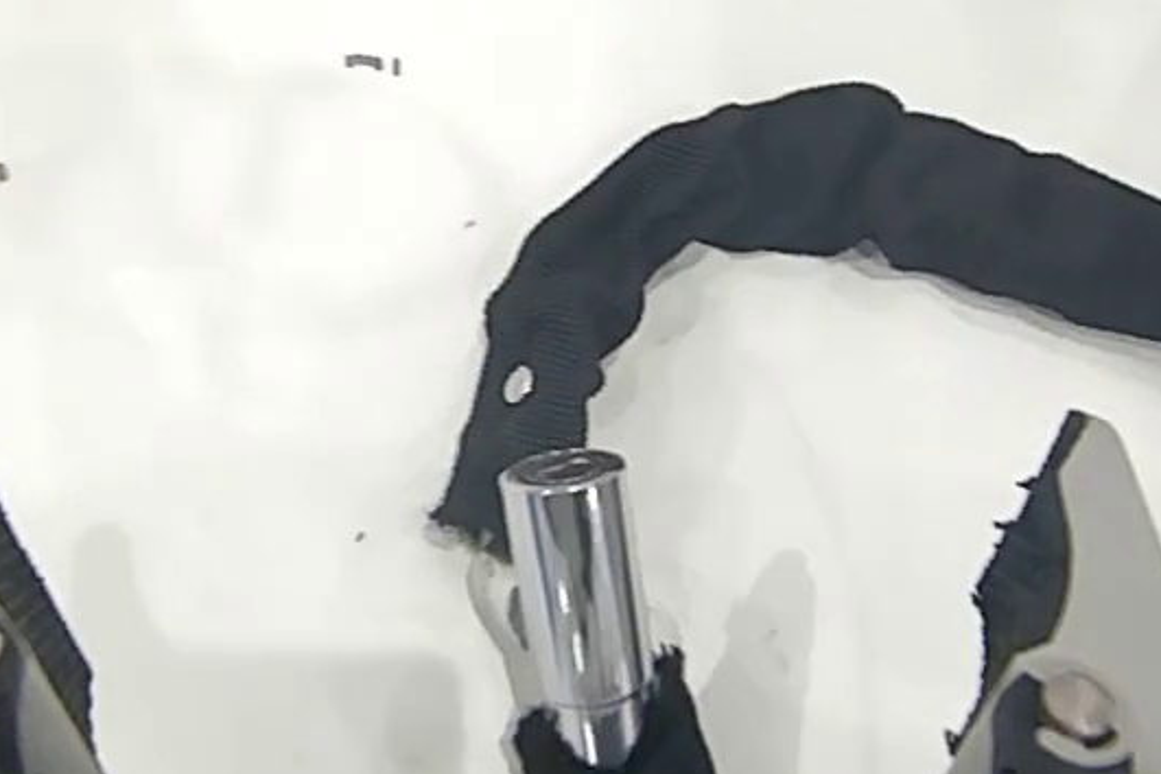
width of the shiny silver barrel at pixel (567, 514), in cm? 1.7 cm
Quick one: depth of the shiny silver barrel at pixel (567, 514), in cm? 14.5 cm
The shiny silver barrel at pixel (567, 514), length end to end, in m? 0.046 m
